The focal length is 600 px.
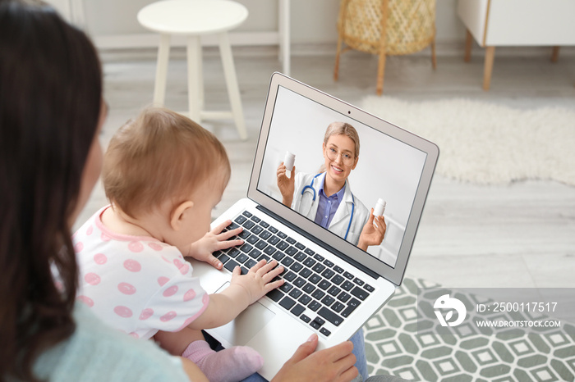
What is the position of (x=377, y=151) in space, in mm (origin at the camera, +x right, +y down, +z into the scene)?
(150, -66, 1004)

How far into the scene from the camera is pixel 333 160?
1.05m

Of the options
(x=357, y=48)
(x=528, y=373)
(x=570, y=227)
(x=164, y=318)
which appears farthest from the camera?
(x=357, y=48)

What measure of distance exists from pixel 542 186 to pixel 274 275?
5.21 feet

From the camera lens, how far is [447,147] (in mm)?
2453

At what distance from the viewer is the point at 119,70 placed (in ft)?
10.2

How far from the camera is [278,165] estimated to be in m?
1.13

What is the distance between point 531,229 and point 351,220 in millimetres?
1244

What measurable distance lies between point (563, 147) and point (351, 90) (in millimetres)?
980

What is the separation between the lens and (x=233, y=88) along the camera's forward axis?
242cm

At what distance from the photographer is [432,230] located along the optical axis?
2.07m

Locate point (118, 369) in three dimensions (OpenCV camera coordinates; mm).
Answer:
(-150, 159, 537)

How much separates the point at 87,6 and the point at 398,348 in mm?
2485

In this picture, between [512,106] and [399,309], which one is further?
[512,106]

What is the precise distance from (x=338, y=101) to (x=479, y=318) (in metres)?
0.95

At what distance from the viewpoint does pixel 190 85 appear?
7.68ft

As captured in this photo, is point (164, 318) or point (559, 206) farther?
point (559, 206)

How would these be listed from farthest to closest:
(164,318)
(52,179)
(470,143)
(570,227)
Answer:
1. (470,143)
2. (570,227)
3. (164,318)
4. (52,179)

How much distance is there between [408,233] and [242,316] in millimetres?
303

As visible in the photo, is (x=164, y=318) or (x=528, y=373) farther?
(x=528, y=373)

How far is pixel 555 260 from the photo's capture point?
1929mm

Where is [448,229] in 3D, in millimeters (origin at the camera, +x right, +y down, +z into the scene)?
(555, 131, 2076)

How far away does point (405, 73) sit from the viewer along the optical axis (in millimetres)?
3084
